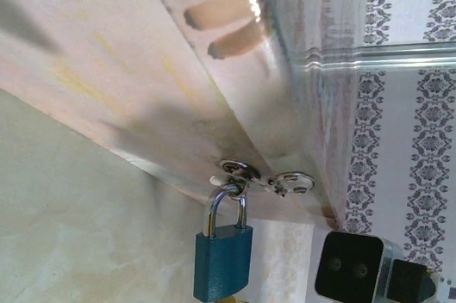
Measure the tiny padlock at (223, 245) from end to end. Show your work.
Physical size ≈ 4.1 cm
Opposite edges: (221, 298), (226, 184)
Size in pixels = √((226 − 221)² + (298 − 184)²) = 114 px
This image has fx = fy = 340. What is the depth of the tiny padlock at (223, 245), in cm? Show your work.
Distance = focal length × physical size / size in pixels = 340 × 4.1 / 114 = 12.2 cm
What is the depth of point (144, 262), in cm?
16.6
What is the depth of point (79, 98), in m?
0.092
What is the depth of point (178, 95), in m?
0.078
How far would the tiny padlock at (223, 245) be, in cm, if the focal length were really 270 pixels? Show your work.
Distance = focal length × physical size / size in pixels = 270 × 4.1 / 114 = 9.7 cm
